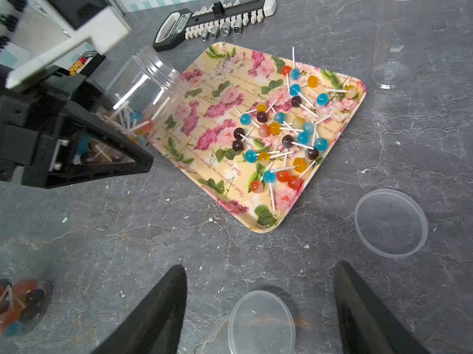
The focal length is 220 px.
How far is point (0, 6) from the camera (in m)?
0.149
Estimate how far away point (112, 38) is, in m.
0.172
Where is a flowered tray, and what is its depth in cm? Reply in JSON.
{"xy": [233, 77], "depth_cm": 36.8}
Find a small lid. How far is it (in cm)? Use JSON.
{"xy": [261, 329], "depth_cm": 19.1}
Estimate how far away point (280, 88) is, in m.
0.323
